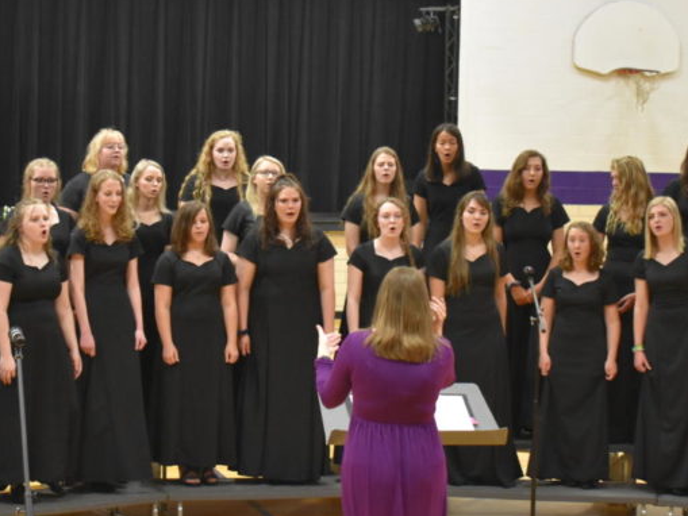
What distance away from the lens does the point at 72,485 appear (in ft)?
22.2

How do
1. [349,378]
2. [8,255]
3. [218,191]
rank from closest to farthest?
[349,378]
[8,255]
[218,191]

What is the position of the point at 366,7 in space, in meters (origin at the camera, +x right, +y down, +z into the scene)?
(0.20, -2.22, 12.35)

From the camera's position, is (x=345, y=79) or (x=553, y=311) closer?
(x=553, y=311)

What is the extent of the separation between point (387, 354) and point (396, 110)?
26.1 feet

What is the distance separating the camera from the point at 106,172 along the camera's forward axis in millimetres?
6672

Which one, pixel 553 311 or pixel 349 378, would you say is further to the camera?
pixel 553 311

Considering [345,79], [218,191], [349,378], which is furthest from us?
[345,79]

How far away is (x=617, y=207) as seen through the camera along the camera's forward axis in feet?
25.3

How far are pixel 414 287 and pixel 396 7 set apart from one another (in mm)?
7940

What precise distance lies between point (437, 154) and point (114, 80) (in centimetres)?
491

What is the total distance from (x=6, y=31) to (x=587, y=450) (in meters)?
6.90

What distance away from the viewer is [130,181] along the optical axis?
7.05m

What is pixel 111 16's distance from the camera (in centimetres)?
1202

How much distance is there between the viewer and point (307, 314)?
7008 millimetres

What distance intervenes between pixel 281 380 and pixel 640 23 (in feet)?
21.2

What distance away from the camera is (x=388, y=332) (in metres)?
4.80

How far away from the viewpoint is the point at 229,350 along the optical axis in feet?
22.6

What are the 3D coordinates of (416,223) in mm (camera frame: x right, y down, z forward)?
(430, -203, 8260)

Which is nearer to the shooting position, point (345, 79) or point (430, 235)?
point (430, 235)

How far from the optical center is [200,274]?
6856 millimetres

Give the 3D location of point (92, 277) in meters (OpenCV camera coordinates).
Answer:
(-1.21, 0.09, 6.66)

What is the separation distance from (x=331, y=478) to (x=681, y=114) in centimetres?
635
